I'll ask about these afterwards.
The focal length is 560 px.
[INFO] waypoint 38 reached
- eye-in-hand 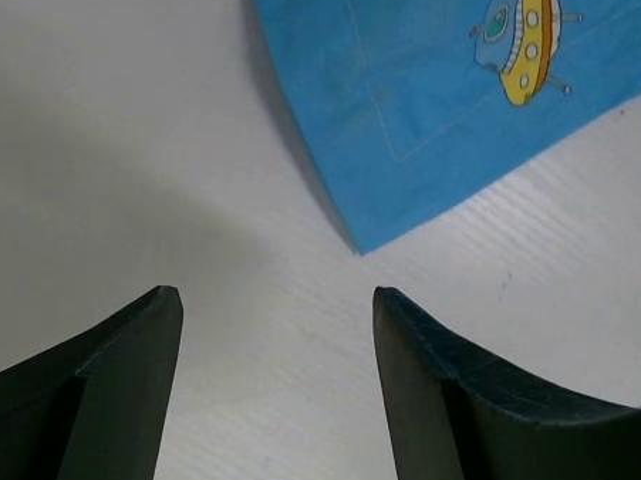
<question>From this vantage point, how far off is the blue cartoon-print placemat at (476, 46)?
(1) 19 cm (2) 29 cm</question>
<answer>(1)</answer>
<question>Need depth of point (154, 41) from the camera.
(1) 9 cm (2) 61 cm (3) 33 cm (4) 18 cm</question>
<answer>(4)</answer>
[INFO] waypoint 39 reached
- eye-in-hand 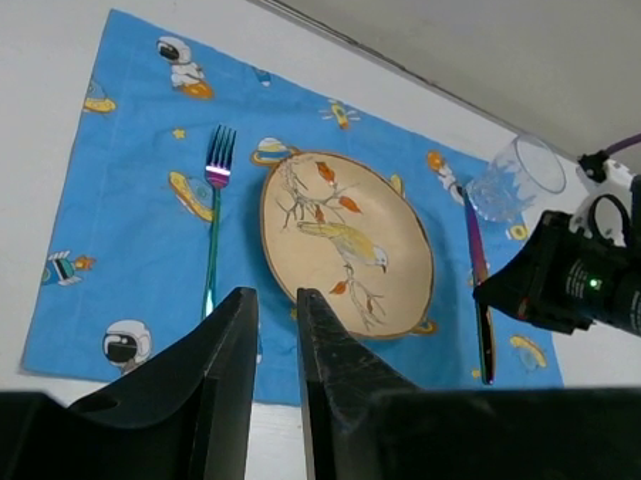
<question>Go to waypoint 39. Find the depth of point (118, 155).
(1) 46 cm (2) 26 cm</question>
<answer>(1)</answer>
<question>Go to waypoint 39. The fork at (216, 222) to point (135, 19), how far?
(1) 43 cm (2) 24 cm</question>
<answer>(2)</answer>
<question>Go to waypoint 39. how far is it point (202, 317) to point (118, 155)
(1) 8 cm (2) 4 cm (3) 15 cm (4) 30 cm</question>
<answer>(3)</answer>
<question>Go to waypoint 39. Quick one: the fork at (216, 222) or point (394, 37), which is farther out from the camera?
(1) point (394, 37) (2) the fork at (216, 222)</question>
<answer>(1)</answer>
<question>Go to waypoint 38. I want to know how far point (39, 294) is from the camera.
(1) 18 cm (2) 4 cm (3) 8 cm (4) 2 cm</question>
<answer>(1)</answer>
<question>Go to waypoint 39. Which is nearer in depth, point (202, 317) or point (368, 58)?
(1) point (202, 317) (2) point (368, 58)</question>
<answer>(1)</answer>
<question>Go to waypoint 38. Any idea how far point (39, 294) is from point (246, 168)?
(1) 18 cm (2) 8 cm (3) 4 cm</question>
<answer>(2)</answer>
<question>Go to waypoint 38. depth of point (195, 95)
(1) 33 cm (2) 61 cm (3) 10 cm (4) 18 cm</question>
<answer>(4)</answer>
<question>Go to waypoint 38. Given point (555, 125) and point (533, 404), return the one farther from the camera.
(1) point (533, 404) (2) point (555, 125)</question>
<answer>(2)</answer>
